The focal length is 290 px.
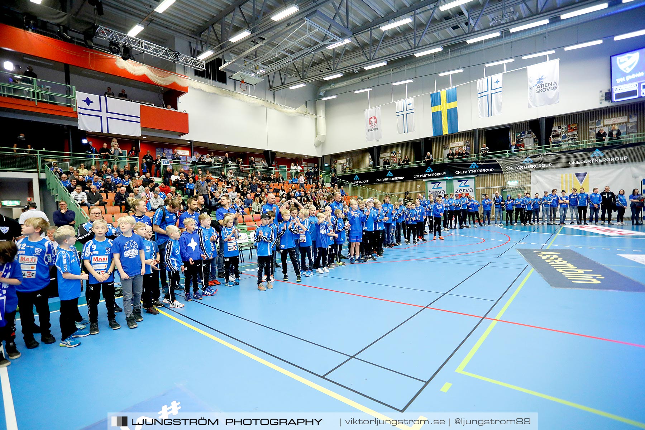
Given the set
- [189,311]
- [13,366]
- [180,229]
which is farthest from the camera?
[180,229]

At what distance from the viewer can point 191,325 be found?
4.36 meters

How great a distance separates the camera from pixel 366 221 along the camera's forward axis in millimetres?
8977

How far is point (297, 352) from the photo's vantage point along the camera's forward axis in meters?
3.35

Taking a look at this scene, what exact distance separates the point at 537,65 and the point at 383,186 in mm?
14496

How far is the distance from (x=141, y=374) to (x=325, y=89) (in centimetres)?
3029

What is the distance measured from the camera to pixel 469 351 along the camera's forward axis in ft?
10.6

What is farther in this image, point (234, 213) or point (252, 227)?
point (252, 227)

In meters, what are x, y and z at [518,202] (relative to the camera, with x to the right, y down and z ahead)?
(11.82, -0.75, 17.44)

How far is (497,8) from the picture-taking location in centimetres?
1612

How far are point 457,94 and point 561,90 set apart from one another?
6.77 meters

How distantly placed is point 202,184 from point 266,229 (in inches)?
342

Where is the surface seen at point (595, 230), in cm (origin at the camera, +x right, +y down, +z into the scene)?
(1241, 71, 1313)

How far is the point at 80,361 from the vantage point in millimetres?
3400

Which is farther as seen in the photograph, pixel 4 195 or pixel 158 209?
pixel 4 195

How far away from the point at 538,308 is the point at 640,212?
17.5m

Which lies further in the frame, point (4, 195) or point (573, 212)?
point (573, 212)

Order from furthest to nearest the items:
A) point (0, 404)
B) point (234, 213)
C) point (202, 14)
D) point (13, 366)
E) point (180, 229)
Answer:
point (202, 14) → point (234, 213) → point (180, 229) → point (13, 366) → point (0, 404)

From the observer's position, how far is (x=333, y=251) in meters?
8.84

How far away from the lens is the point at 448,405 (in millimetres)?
2373

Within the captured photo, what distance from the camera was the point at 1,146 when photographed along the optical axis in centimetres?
1347

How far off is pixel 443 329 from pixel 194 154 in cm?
2247

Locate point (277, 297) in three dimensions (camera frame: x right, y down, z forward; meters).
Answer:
(-0.87, 1.59, 5.58)
